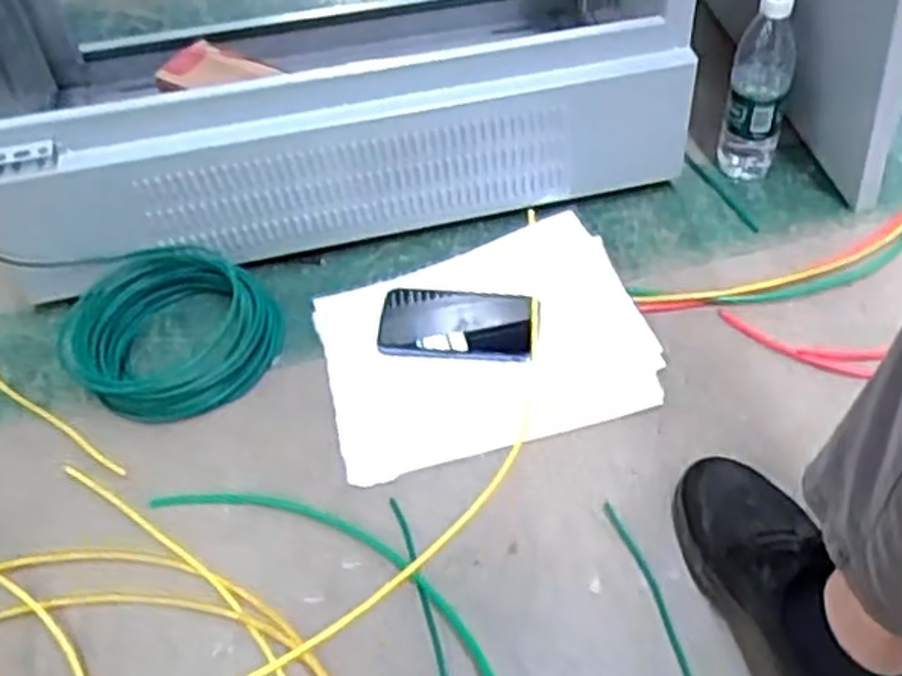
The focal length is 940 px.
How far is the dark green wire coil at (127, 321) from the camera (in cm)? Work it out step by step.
Endpoints: (60, 336), (283, 336)
Physical span ≈ 21.3 cm
Span in pixels = 283 - 60 = 223 px
Distance = focal length · physical span / span in pixels = 940 · 21.3 / 223 = 89.8 cm
